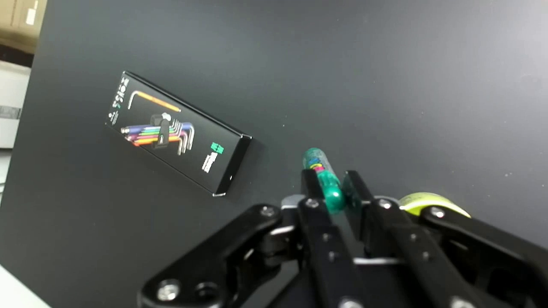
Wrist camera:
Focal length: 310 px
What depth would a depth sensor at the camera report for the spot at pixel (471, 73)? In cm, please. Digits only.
35.6
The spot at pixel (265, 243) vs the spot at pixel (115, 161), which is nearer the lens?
spot at pixel (265, 243)
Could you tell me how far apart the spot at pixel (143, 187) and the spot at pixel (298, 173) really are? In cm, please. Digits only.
28.0
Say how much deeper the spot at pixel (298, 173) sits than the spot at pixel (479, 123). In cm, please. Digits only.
8.0
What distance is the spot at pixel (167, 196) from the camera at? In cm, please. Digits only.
51.8
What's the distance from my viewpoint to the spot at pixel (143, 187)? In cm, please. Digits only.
53.7
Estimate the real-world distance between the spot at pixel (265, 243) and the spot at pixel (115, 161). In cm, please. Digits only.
53.1
